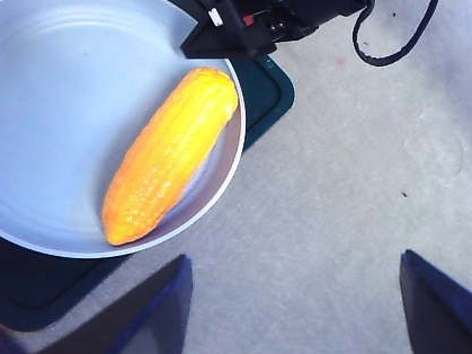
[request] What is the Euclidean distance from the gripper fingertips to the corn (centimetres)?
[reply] 23.2 cm
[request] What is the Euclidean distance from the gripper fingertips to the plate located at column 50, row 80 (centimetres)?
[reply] 31.1 cm
